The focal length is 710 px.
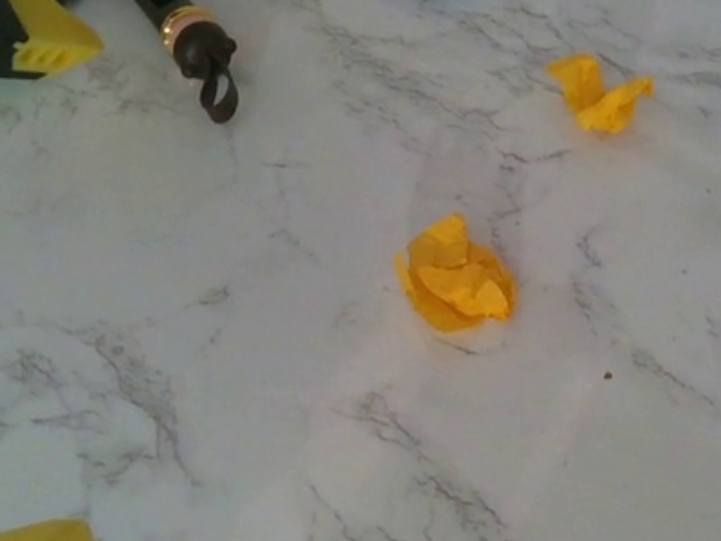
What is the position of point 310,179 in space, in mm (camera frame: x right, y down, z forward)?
(-22, -41, 321)

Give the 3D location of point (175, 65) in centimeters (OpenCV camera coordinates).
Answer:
(-9.8, -10.9, 38.8)

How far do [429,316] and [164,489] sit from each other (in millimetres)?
113

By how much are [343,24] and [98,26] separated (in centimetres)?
15.3

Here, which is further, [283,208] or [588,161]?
[283,208]

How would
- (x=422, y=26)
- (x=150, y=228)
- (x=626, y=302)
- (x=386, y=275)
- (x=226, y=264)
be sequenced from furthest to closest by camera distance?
(x=422, y=26) → (x=150, y=228) → (x=226, y=264) → (x=386, y=275) → (x=626, y=302)

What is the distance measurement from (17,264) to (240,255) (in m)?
0.110

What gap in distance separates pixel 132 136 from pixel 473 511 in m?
0.251

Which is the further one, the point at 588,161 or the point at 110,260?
the point at 110,260

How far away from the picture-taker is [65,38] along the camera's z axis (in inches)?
13.31

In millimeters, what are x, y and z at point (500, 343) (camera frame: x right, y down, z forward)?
(51, 27, 256)

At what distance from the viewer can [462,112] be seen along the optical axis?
1.058 ft

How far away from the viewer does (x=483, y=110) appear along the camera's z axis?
320 millimetres

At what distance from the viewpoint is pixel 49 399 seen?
288mm

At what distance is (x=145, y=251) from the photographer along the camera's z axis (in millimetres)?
320

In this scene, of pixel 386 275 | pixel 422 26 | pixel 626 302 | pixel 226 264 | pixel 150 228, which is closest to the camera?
pixel 626 302

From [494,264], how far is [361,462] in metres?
0.085

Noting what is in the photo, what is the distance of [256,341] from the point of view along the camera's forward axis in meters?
0.281

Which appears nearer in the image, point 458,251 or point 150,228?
point 458,251

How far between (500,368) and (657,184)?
101mm

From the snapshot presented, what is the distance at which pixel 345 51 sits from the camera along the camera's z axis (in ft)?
1.192

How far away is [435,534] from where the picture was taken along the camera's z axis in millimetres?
225

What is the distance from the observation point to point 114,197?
0.343 m
